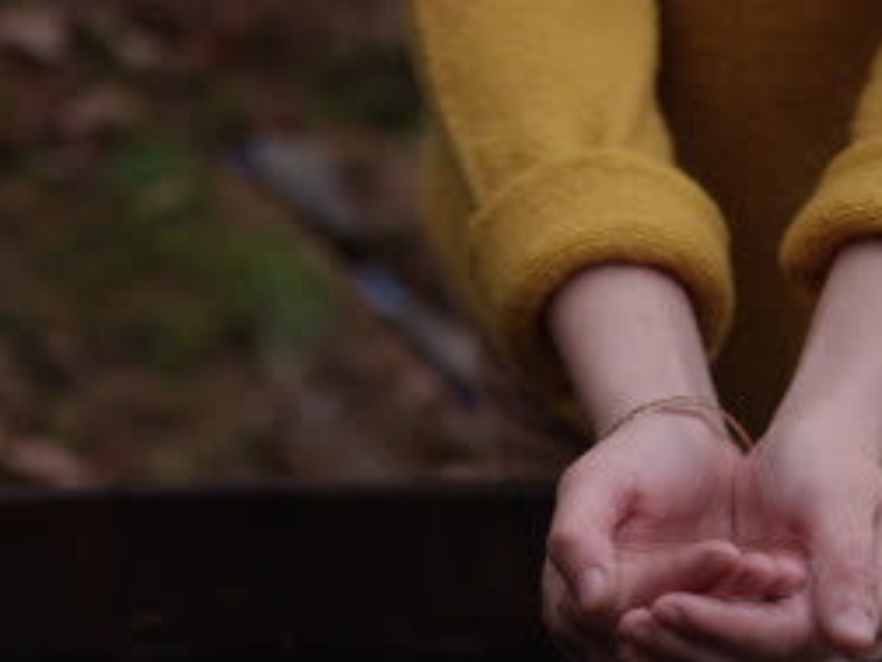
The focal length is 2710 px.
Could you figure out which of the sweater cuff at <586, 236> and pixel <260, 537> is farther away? pixel <260, 537>
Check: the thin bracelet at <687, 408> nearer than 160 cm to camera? Yes
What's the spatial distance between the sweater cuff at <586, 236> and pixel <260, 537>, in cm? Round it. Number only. 35
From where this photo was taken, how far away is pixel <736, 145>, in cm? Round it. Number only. 149
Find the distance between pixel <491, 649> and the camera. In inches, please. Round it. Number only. 60
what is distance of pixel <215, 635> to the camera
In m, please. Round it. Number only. 1.52
